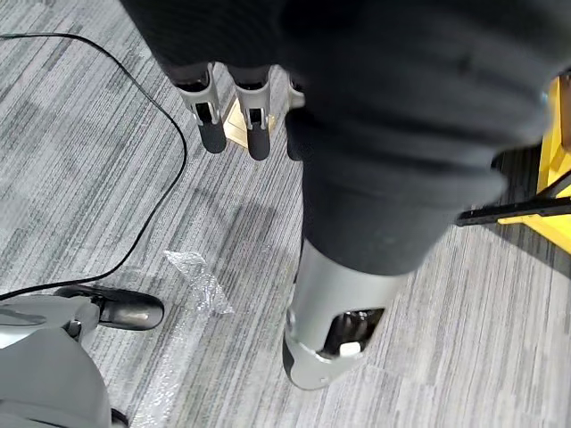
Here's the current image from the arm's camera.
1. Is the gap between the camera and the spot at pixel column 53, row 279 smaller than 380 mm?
No.
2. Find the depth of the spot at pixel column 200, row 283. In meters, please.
0.640 m.
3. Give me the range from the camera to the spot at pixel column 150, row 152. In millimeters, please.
675 mm.
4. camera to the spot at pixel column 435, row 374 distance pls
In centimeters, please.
75.0 cm.
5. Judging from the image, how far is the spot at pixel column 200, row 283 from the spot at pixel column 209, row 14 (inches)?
25.3 in.
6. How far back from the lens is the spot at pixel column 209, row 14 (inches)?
2.4 in.
